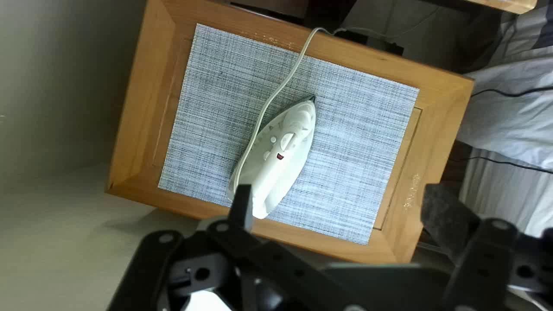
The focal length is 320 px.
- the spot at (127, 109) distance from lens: 63.5 cm.
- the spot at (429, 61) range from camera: 125.4 cm.
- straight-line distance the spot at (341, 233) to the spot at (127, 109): 50.5 cm.
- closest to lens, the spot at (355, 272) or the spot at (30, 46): The spot at (355, 272).
